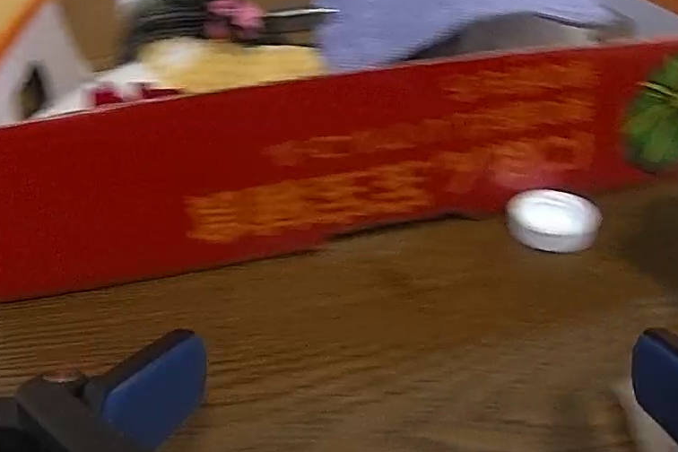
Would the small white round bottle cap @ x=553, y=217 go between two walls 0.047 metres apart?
Yes.
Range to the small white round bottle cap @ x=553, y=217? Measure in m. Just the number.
0.251
